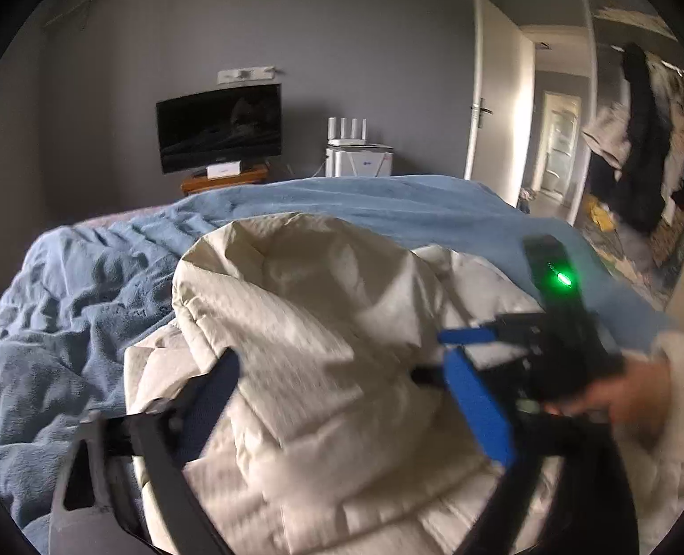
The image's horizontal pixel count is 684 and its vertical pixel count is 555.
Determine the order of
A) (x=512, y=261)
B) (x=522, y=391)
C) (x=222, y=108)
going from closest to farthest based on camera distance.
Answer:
(x=522, y=391), (x=512, y=261), (x=222, y=108)

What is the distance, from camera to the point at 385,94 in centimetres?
153.4

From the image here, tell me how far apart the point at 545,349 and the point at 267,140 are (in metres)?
1.617

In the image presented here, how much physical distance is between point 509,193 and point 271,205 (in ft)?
7.877

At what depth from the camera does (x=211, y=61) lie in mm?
1131

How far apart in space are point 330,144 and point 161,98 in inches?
45.28

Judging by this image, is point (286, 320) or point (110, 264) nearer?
point (286, 320)

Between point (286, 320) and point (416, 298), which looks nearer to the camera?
point (286, 320)

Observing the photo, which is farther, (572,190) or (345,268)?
(572,190)

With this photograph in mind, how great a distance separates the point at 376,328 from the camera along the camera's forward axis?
0.833 ft

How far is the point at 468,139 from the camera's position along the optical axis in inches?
66.54

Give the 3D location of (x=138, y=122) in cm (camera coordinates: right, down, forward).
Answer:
(-125.5, -95.2, 113.2)

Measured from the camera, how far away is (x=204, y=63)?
112.4 cm

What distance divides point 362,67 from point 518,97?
1.401m

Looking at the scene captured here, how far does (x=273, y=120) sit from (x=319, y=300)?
58.07 inches

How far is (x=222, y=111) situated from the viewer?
1215 mm

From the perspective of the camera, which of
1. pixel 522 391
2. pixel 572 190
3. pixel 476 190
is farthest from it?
pixel 572 190

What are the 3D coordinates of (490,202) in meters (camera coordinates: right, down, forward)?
(0.449, -0.228, 0.721)

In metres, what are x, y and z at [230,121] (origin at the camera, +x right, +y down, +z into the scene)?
(-0.630, -0.877, 1.263)

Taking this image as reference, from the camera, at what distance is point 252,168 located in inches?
56.10

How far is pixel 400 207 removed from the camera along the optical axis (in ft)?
2.049

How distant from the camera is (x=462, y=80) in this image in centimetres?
145.4

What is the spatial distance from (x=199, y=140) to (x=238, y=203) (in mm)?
1026
